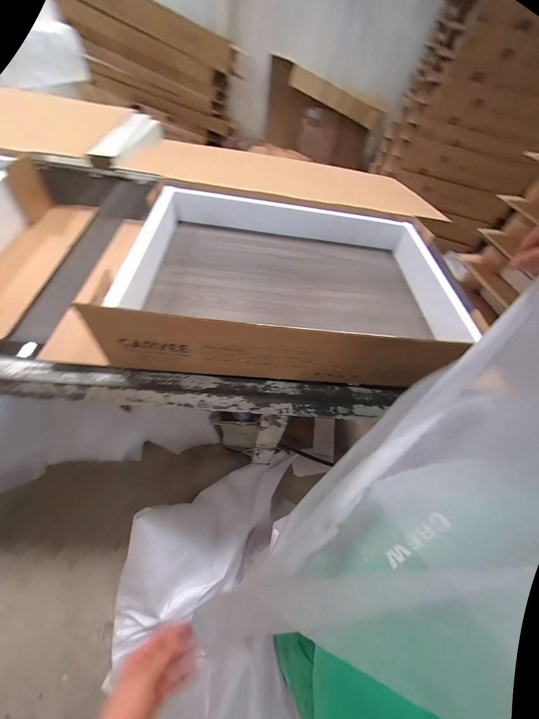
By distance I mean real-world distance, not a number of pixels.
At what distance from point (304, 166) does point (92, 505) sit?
5.782ft

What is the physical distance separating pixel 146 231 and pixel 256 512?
1.111 metres

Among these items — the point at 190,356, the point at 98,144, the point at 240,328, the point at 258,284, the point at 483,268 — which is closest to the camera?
the point at 240,328

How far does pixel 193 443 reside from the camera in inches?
46.83

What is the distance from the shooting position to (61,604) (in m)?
0.906

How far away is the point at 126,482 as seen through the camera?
44.43 inches

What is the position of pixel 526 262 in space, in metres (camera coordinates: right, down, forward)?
(0.364, -0.137, 0.358)

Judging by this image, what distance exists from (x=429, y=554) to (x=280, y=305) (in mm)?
598

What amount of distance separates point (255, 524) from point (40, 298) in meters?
1.088

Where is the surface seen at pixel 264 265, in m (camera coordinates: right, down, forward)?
(-0.016, -0.292, 0.786)

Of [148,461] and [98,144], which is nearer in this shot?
[148,461]

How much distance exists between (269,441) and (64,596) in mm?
933

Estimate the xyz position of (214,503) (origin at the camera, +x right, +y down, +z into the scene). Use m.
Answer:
(-0.225, 0.591, 1.035)

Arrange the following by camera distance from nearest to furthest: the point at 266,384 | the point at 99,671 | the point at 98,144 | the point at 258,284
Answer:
the point at 266,384 → the point at 258,284 → the point at 99,671 → the point at 98,144

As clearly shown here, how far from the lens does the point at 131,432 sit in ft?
3.771

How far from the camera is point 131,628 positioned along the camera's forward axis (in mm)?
843

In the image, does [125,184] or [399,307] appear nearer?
[399,307]

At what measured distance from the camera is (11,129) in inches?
51.68

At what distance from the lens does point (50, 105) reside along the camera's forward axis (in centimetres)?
130.6

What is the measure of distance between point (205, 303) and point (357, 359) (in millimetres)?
406

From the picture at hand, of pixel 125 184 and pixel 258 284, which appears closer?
pixel 258 284

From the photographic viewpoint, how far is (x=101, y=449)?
1.140m

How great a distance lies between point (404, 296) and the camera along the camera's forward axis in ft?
2.639
